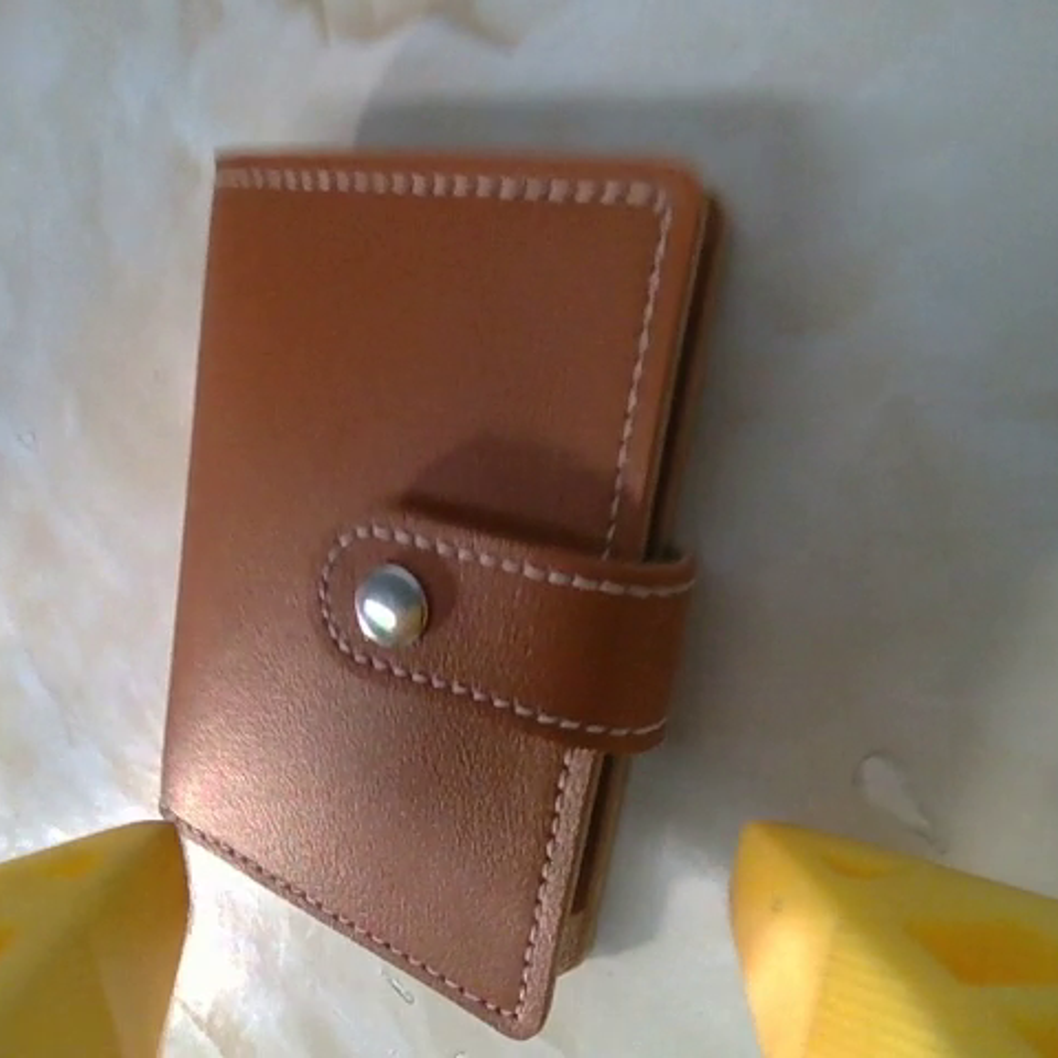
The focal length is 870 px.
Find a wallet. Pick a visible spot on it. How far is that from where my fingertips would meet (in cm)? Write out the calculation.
Where the fingertips would meet: at (462, 866), depth ≈ 9.3 cm
Wallet: at (435, 594), depth ≈ 10.1 cm
Ahead = object depth - fingertip depth = 10.1 - 9.3 = 0.8 cm
Right of the fingertips ≈ -0.3 cm
Down from the fingertips ≈ -2.9 cm
Total distance = √(ahead² + right² + down²) = √(0.8² + (-0.3)² + (-2.9)²) = 3.0 cm
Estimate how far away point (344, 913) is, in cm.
12.2
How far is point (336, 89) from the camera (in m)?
0.133
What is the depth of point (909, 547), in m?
0.093
